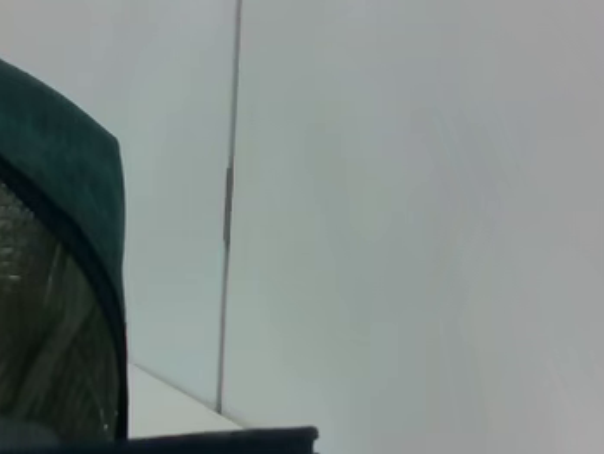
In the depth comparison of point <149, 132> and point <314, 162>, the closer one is point <314, 162>.
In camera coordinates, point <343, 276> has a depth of 523 mm.
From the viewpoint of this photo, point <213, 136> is 582 mm away.
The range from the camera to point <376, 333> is 511 mm.
